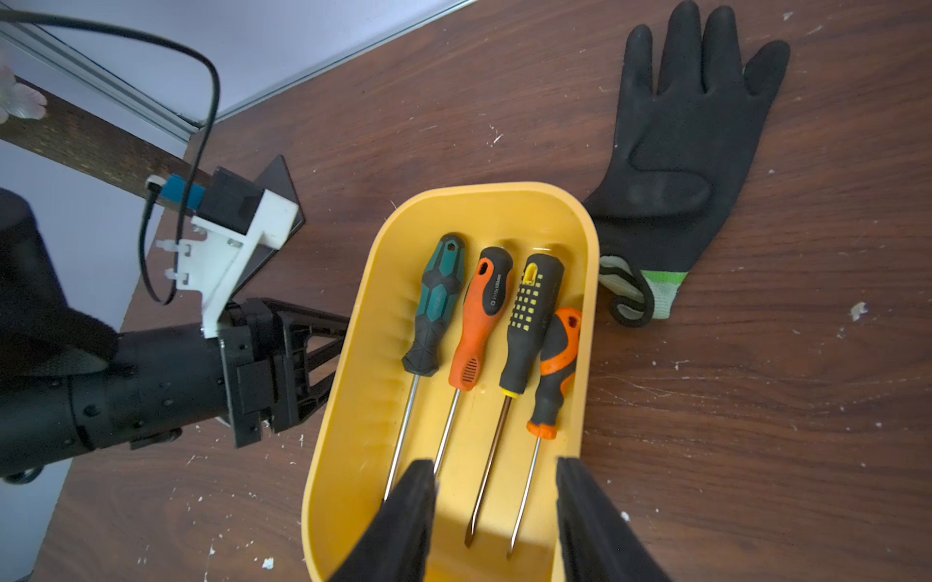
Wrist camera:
Picture this frame reflected across its horizontal center line. On which side of the yellow-and-black screwdriver at pixel x=541, y=280, left or right, does the black glove land? right
A list of the two items meant to run from left to right was accidentally written right to left. Which item heads that mistaken list, the yellow-and-black screwdriver at pixel x=541, y=280 or the black glove? the black glove
